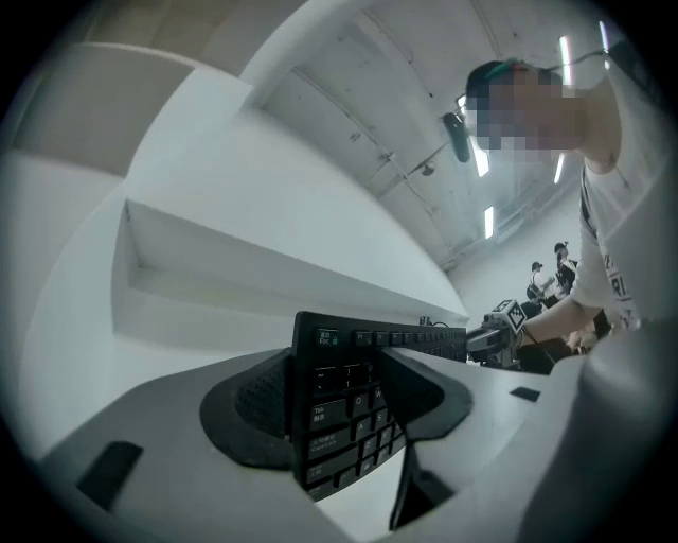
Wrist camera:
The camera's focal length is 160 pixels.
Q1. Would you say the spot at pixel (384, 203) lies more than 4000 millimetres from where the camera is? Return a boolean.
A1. false

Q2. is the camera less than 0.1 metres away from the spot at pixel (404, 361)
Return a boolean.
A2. true

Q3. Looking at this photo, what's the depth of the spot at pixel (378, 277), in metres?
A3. It's 0.534 metres away.

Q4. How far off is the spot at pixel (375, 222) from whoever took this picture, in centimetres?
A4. 101.3 centimetres, roughly.

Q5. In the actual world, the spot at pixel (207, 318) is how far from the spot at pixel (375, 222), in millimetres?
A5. It comes to 998 millimetres.

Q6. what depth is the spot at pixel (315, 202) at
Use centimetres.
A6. Somewhere near 52.1 centimetres.

